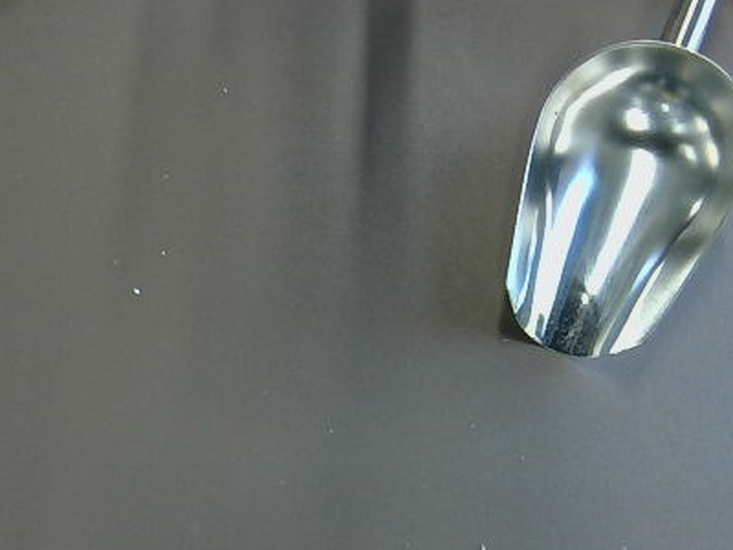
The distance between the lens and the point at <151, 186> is 17.1 in.
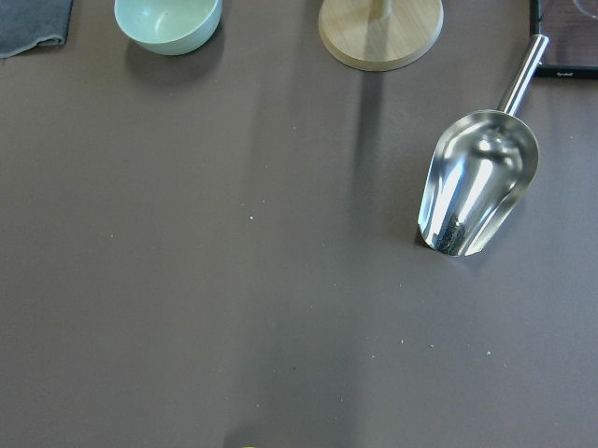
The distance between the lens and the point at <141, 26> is 21.8 in.
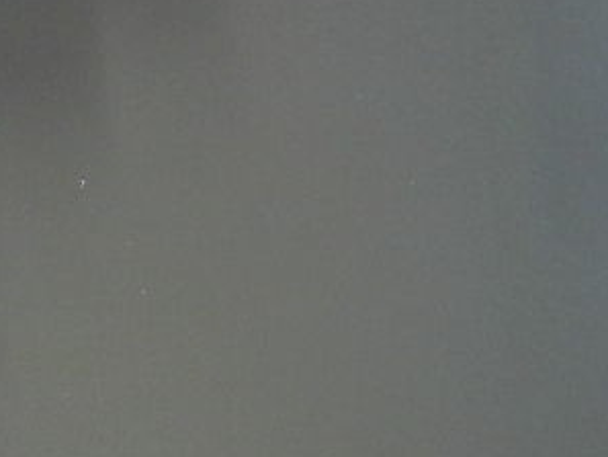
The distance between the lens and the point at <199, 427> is 14.2 in.
